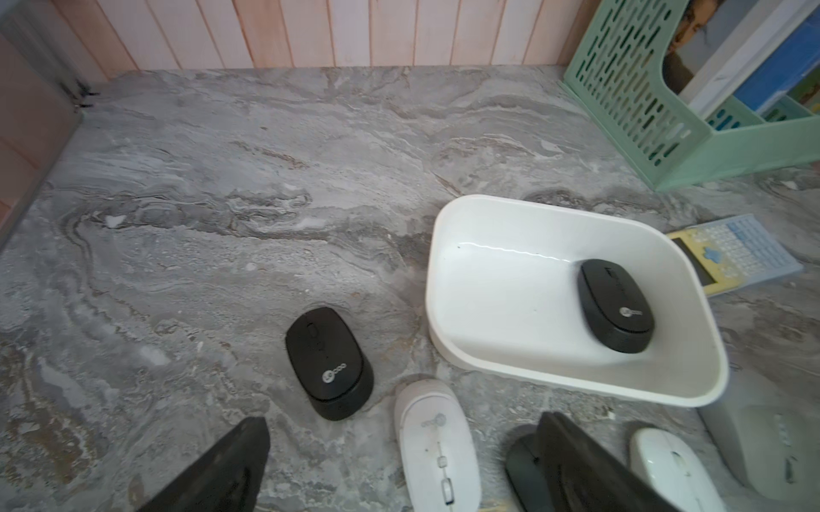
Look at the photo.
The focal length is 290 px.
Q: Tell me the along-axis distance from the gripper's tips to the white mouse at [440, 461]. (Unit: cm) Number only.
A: 6
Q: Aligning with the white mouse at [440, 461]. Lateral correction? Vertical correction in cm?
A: right 3, down 13
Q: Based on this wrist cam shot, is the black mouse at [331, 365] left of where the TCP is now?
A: Yep.
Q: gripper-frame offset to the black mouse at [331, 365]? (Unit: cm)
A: left 6, down 9, forward 11
